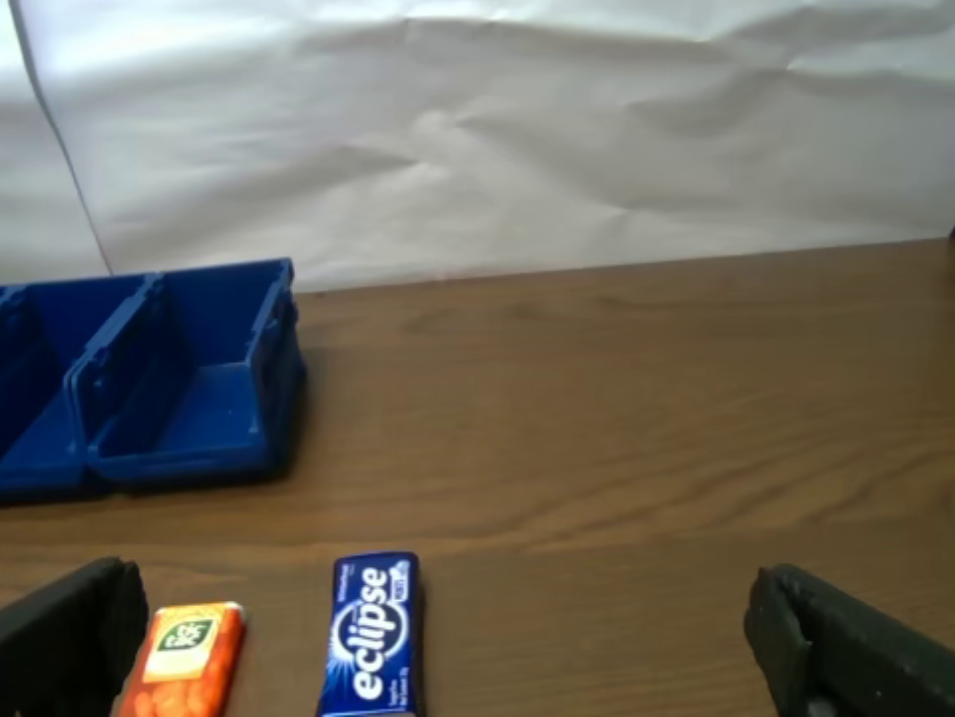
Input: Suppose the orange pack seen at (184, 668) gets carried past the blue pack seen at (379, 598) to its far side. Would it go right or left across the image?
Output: right
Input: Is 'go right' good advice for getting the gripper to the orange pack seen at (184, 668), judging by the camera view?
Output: no
